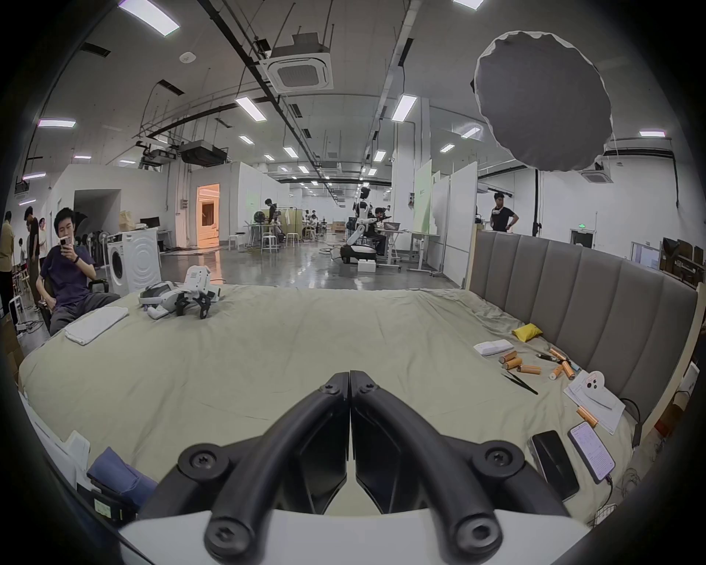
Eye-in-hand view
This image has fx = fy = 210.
(1) How far into the scene is pixel 338,121, counting from the camera? [centimeters]
Solution: roughly 544.1 centimeters
(2) How far into the scene is pixel 249,330, counting from the camera? [centimeters]
Solution: roughly 59.2 centimeters
(3) How far into the scene is pixel 350,346, counting from the camera? [centimeters]
Solution: roughly 55.7 centimeters
(4) How far into the scene is pixel 321,208, counting from the camera? [centimeters]
Solution: roughly 651.4 centimeters
(5) How far into the scene is pixel 421,349, counting from the camera? [centimeters]
Solution: roughly 54.6 centimeters
(6) How far into the scene is pixel 496,425, counting from the camera? [centimeters]
Solution: roughly 27.4 centimeters
(7) Depth to pixel 523,258, please. [centimeters]
Solution: roughly 66.2 centimeters
(8) Work out how far pixel 249,330 is from pixel 496,425. [centimeters]
Solution: roughly 68.6 centimeters
